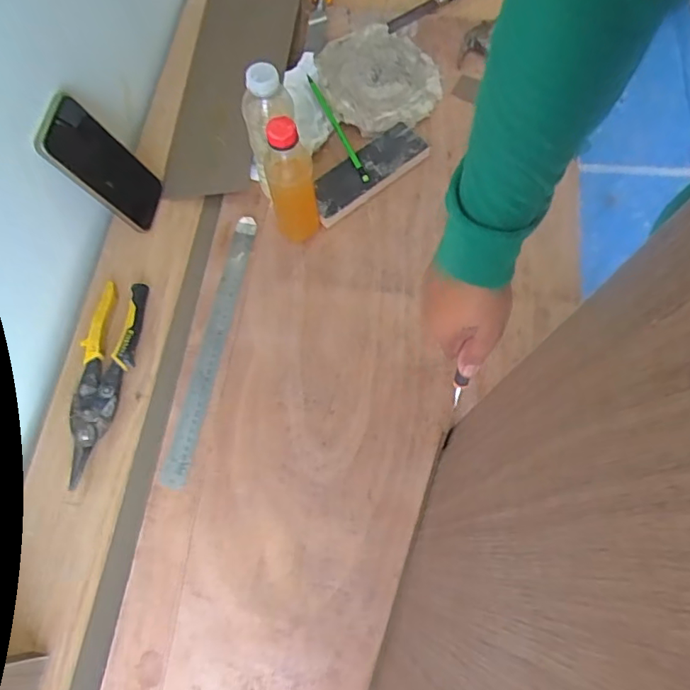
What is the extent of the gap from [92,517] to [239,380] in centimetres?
21.5

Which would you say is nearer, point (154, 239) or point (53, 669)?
point (53, 669)

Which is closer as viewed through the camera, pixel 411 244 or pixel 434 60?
pixel 411 244

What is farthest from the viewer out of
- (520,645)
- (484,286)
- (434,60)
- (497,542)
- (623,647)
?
(434,60)

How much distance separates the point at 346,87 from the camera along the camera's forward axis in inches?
29.89

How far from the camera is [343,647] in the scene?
540 mm

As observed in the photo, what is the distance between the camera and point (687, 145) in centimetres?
155.2

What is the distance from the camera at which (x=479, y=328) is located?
1.594 feet

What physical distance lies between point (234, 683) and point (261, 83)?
1.943ft

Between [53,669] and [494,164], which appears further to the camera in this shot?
[53,669]

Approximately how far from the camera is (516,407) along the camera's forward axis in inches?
13.38

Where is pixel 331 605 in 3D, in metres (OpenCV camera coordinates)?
(-0.014, 0.261, 0.552)

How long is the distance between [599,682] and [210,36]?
1.03 metres

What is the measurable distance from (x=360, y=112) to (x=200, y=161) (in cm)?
23.2

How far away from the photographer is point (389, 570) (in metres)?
0.57

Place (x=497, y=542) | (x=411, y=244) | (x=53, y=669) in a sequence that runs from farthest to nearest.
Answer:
1. (x=411, y=244)
2. (x=53, y=669)
3. (x=497, y=542)

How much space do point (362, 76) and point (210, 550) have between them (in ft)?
2.12

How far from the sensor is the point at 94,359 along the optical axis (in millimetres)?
639

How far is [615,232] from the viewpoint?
4.974 feet

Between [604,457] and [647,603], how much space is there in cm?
6.0

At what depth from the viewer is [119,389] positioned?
2.074 ft

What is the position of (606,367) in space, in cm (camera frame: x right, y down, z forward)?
(10.4, 0.9, 21.9)

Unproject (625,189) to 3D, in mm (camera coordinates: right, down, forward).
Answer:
(783, -433, 1533)
